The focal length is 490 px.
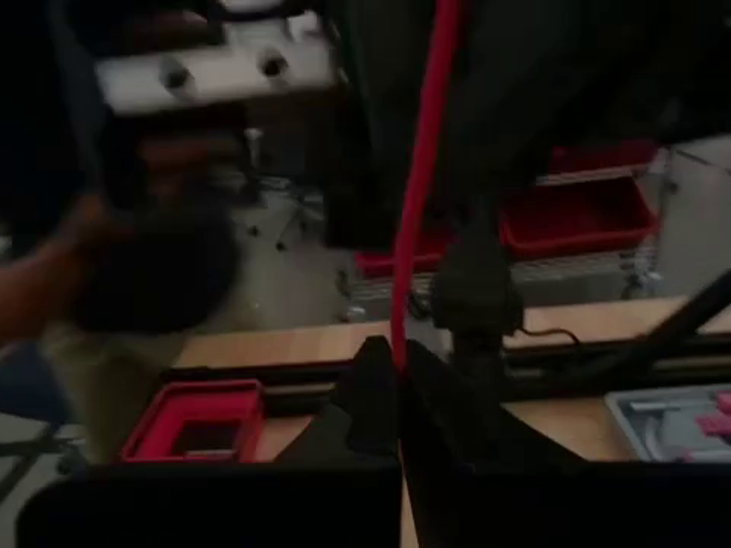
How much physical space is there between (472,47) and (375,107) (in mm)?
21

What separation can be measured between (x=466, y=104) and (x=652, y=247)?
7.024ft

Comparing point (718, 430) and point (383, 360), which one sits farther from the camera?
point (718, 430)

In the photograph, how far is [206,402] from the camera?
532 mm

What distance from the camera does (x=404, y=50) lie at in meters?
0.096

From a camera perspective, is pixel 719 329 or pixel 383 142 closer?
pixel 383 142

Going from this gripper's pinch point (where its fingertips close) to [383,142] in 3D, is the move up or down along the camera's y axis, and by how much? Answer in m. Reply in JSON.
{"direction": "up", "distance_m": 0.046}

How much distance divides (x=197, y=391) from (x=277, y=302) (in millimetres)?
1955

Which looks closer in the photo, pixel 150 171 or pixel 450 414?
pixel 450 414

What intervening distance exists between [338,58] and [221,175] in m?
0.037

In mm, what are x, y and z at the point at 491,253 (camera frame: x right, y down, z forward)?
(119, -19, 472)

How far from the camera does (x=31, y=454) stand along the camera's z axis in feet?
5.465

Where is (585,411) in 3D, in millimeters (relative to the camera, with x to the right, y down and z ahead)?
(224, 140, 502)

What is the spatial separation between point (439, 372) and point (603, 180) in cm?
214.4

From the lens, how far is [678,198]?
9.940 ft

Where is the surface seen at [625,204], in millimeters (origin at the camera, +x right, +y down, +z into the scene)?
(1024, -273, 1956)

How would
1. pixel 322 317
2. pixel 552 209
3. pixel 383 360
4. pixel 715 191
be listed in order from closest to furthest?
pixel 383 360 < pixel 552 209 < pixel 322 317 < pixel 715 191

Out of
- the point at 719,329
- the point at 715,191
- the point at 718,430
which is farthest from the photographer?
the point at 715,191

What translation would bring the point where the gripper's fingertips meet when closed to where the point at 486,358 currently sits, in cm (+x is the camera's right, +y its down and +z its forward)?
(11.8, 6.8, 40.6)

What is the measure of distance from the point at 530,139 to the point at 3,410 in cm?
140.5

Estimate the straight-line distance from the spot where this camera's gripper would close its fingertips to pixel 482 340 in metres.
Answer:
0.417

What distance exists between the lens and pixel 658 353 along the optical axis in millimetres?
495

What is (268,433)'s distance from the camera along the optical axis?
1.724 feet

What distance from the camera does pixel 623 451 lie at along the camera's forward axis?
452 millimetres

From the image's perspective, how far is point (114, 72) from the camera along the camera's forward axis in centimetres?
9.6

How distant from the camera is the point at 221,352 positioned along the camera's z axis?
0.677 m

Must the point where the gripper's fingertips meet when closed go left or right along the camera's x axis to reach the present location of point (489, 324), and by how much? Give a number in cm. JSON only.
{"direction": "right", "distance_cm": 11.2}
